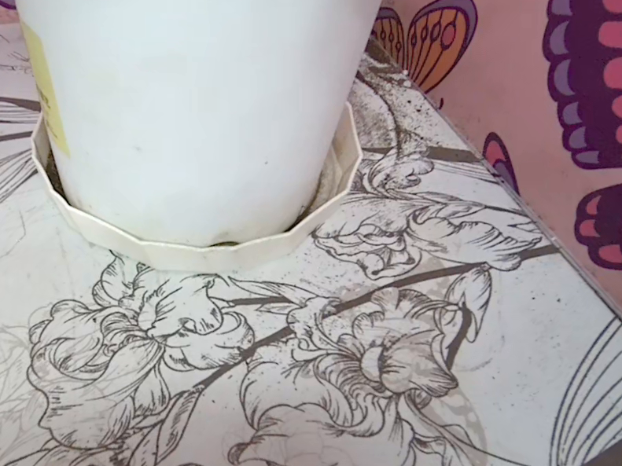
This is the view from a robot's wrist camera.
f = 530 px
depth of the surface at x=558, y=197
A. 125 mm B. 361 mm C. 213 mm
B.

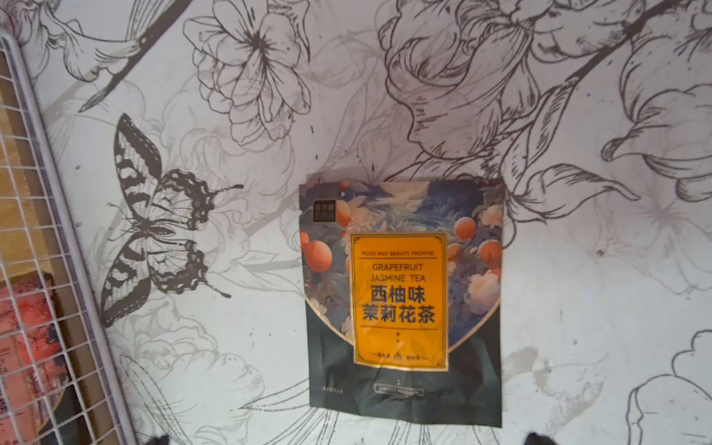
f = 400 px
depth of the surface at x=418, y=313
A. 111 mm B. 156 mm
B.

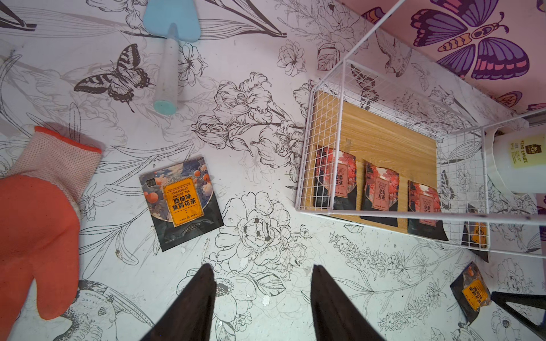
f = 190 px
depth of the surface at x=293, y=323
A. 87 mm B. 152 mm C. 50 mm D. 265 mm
D.

